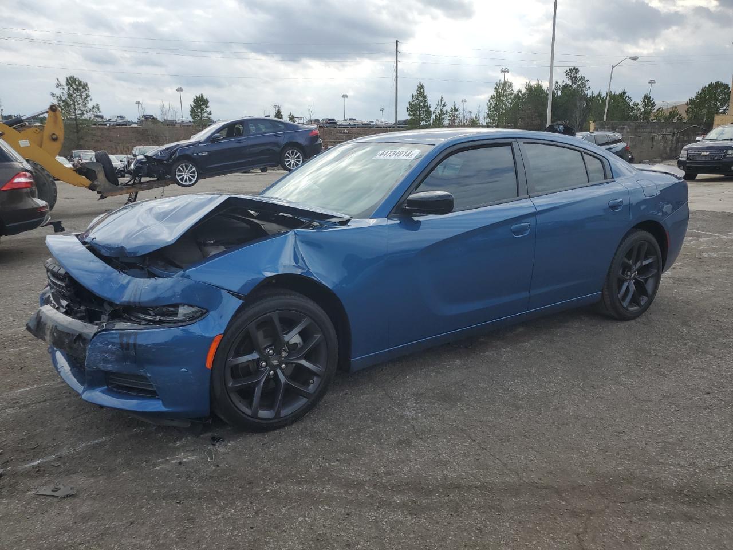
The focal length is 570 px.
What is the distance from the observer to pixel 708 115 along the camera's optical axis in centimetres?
6206

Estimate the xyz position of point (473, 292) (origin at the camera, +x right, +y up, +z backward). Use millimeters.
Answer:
(682, -111, -3650)

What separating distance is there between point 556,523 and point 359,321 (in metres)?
1.41

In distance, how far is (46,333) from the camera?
9.78 feet

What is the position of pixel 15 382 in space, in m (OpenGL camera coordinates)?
(-2.21, -0.67, -3.61)

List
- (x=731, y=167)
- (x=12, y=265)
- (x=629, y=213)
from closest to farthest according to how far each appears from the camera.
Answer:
1. (x=629, y=213)
2. (x=12, y=265)
3. (x=731, y=167)

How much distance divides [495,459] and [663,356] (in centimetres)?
197

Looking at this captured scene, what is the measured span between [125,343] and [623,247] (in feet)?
12.2

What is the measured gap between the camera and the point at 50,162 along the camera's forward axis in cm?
1204

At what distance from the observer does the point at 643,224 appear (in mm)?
4742

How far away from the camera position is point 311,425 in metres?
3.07

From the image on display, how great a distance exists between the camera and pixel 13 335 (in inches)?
178

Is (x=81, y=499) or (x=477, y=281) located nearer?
(x=81, y=499)

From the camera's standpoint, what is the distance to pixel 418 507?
7.86ft

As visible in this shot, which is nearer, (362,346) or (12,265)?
(362,346)

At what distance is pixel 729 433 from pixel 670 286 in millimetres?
3141

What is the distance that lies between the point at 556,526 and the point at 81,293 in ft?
8.27

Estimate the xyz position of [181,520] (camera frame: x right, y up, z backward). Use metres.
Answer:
(-0.74, -0.99, -2.31)

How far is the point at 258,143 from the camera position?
14828mm

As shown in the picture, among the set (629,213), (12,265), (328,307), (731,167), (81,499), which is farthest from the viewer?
(731,167)

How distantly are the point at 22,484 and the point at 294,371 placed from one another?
133cm

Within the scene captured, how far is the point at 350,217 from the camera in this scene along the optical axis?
333 cm

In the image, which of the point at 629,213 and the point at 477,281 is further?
the point at 629,213
